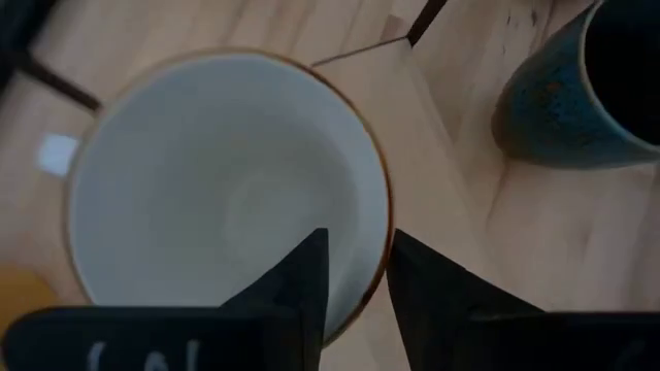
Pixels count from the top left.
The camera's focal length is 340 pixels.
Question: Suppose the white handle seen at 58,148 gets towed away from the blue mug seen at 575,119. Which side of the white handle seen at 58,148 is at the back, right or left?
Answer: Right

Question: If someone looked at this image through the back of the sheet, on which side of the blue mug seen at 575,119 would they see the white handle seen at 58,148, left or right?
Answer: Right

